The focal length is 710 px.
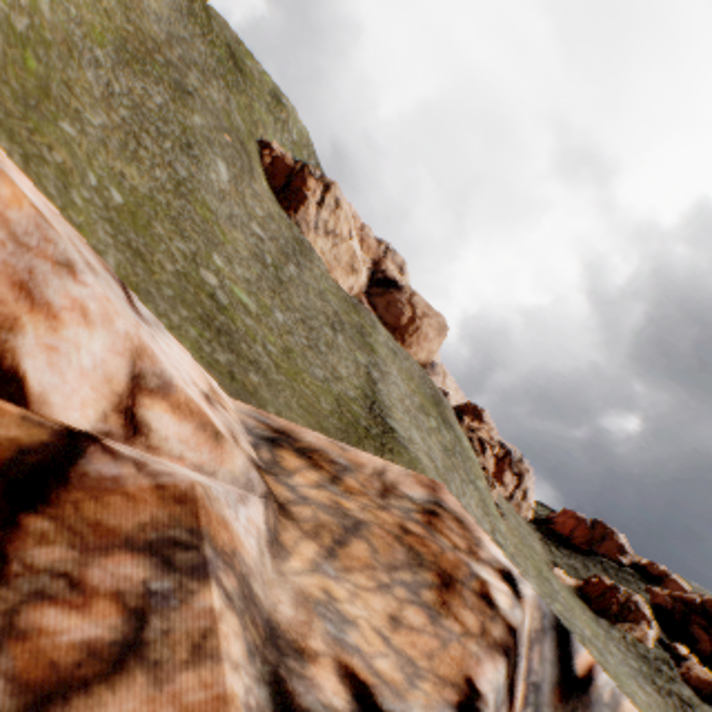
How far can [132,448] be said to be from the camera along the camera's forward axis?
4809mm

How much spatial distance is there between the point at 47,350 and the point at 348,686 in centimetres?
298

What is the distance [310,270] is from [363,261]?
1536 cm

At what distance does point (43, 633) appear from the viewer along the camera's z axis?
330 cm

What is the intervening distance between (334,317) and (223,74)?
3470cm

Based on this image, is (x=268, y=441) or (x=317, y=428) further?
(x=317, y=428)

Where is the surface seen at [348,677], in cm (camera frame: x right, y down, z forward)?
(-5, 218, 457)

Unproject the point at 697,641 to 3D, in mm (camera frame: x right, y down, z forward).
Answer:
(27881, 23776, 59215)

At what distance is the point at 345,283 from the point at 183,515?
60.3 metres

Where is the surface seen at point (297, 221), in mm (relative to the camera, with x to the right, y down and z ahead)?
(-5451, -11289, 64110)

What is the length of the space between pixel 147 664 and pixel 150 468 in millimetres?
1140

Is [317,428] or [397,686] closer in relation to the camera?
[397,686]

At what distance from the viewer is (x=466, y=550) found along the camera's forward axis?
705 centimetres

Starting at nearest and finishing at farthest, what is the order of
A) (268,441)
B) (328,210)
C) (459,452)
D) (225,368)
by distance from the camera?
(268,441), (225,368), (459,452), (328,210)

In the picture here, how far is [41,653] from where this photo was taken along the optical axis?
324 cm

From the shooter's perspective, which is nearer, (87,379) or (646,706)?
(87,379)

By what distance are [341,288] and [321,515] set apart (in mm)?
56334

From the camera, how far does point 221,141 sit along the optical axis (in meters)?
55.7

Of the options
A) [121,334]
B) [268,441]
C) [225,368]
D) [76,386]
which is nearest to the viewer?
[76,386]

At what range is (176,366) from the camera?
18.9 feet

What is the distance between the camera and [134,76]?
46.6 metres

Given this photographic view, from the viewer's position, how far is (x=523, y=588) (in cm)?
714

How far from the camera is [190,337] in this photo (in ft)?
91.7
